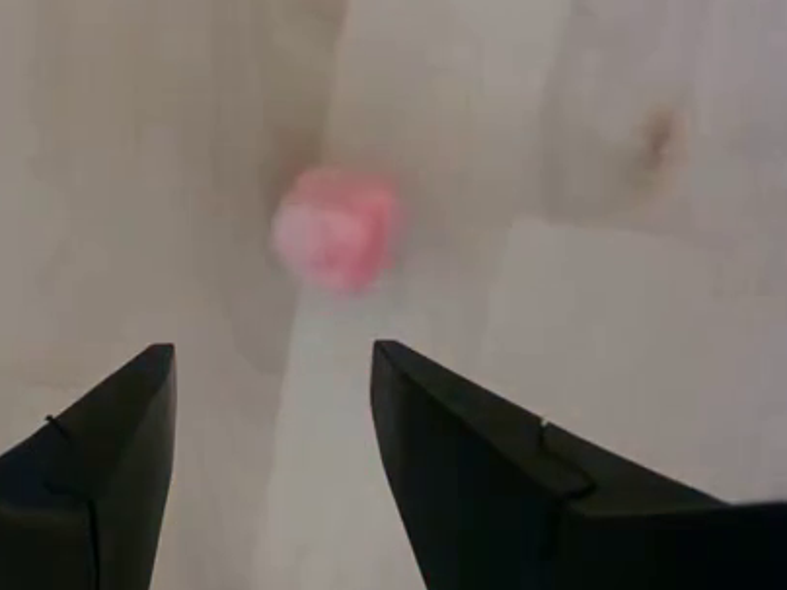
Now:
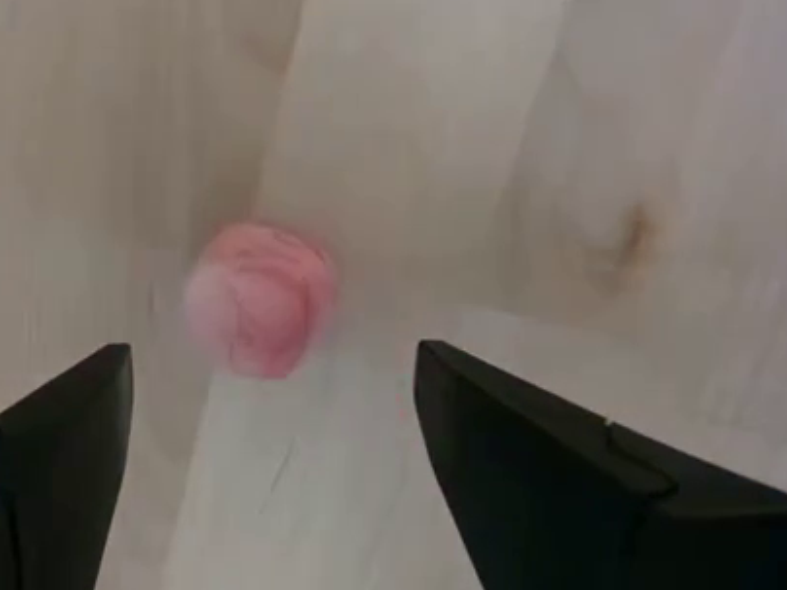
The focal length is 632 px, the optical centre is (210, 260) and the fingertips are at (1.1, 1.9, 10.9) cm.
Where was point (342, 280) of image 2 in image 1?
[405, 203]
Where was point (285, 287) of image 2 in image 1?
[355, 219]
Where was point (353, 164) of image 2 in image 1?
[405, 104]
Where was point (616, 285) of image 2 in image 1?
[645, 184]
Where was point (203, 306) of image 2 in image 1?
[287, 241]
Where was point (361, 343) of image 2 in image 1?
[426, 259]
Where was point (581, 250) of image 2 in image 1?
[611, 157]
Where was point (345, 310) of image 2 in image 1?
[410, 229]
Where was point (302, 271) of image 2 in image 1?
[370, 204]
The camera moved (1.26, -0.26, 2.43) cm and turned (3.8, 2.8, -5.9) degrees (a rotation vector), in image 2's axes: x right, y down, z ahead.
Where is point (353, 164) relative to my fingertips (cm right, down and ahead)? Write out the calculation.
In image 1: (405, 104)
Lens distortion: small
Without the rotation = (405, 104) rotated by (-3.8, -2.8, 5.9) degrees = (382, 168)
Parallax in x = 382 - 353 = 29 px
Pixels from centre = 382 - 210 = 172 px
Depth = (focal length · move right - pixels from centre · move ahead) / parallax = (632 · 1.26 - 172 · 2.43) / 29 = (796.32 - 417.96) / 29 = 378.36 / 29 = 13.0 cm
Right of the camera = (x - centre x) · depth / focal length = (353 - 210) · 13.0 / 632 = 2.9 cm
Down from the camera = (y - centre y) · depth / focal length = (164 - 260) · 13.0 / 632 = -2.0 cm
Offset = (right, down, depth) - fingertips = (2.9, -2.0, 13.0) - (1.1, 1.9, 10.9) = (1.8, -3.9, 2.1) cm
Would the fingertips close on that exact spot? no
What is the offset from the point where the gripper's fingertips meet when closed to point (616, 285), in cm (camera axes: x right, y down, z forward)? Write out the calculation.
In image 1: (645, 184)
Lens distortion: small
Without the rotation = (645, 184) rotated by (-3.8, -2.8, 5.9) degrees = (603, 270)
Parallax in y = 270 - 285 = -15 px
Pixels from centre = 270 - 260 = 10 px
Depth = (focal length · move down - pixels from centre · move ahead) / parallax = (632 · (-0.26) - 10 · 2.43) / (-15) = (-164.32 - 24.3) / (-15) = -188.62 / (-15) = 12.6 cm
Right of the camera = (x - centre x) · depth / focal length = (616 - 210) · 12.6 / 632 = 8.1 cm
Down from the camera = (y - centre y) · depth / focal length = (285 - 260) · 12.6 / 632 = 0.5 cm
Offset = (right, down, depth) - fingertips = (8.1, 0.5, 12.6) - (1.1, 1.9, 10.9) = (7.0, -1.4, 1.7) cm
Would the fingertips close on that exact spot? no
